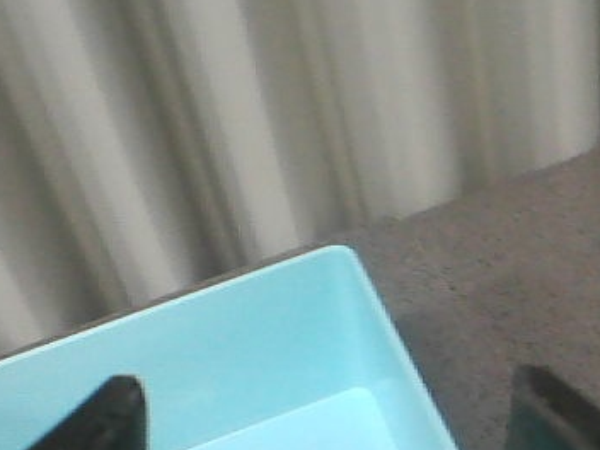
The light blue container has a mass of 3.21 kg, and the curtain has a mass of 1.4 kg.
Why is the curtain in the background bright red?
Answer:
It isn't red; it's a pale grey-beige.
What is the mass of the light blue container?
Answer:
3.21 kg
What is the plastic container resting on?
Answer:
The container is resting on a brownish-grey speckled surface.
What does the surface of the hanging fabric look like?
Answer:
The fabric has long folds running from top to bottom, with lighter and darker bands.
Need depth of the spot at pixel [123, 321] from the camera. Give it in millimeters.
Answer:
roughly 453 millimeters
